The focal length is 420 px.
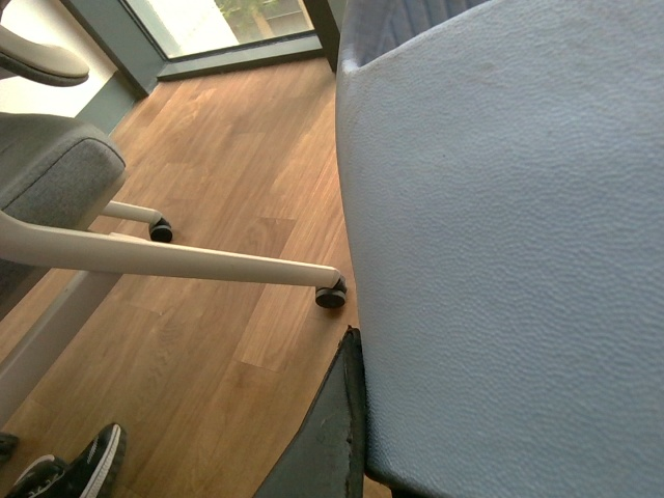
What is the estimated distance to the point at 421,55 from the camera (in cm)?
6.6

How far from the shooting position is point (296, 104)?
1112 mm

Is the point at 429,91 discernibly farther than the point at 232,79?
No

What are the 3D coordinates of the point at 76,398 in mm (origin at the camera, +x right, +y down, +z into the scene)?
(-503, 285, 809)

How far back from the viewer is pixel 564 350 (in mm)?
57

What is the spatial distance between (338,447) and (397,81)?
5.9 centimetres

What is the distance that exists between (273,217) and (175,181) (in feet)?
1.367

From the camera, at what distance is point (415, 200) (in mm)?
66

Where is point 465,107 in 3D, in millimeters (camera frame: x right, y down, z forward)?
(20, -22, 62)

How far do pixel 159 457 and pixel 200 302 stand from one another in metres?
0.284

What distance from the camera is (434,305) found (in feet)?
0.215

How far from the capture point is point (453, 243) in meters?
0.063

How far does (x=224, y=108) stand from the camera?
1271 mm

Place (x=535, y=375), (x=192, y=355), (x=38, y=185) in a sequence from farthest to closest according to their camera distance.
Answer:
(x=192, y=355)
(x=38, y=185)
(x=535, y=375)

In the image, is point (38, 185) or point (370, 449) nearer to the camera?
point (370, 449)

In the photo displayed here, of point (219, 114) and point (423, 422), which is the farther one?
point (219, 114)

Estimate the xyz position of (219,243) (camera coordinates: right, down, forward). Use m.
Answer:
(-0.240, -0.024, 0.892)

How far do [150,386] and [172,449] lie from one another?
5.46 inches

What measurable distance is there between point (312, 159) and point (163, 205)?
1.401ft

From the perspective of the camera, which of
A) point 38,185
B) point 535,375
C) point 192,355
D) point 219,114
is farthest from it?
point 219,114

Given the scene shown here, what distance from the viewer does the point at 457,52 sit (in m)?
0.062

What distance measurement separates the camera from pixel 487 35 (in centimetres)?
6.0

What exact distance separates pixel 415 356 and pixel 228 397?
0.666m
